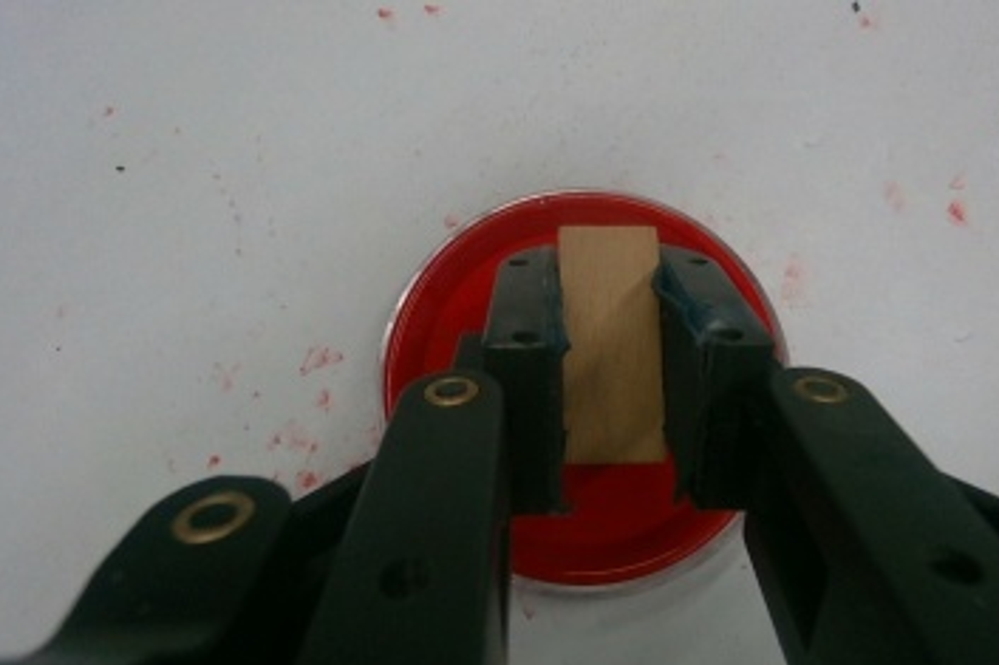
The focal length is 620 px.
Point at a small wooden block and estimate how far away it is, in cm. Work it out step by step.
Pixel: (607, 253)
Endpoints: (607, 226), (614, 461)
Size in pixels = sqrt((614 - 607)**2 + (461 - 226)**2) = 235 px
Actual size ~ 4.0 cm
Distance from the camera = focal length * actual size / size in pixels = 620 * 4.0 / 235 = 10.6 cm
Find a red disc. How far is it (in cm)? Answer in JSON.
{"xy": [626, 530], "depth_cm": 11.2}
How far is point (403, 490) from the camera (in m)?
0.06
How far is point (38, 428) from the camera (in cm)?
13.1
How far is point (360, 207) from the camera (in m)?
0.14
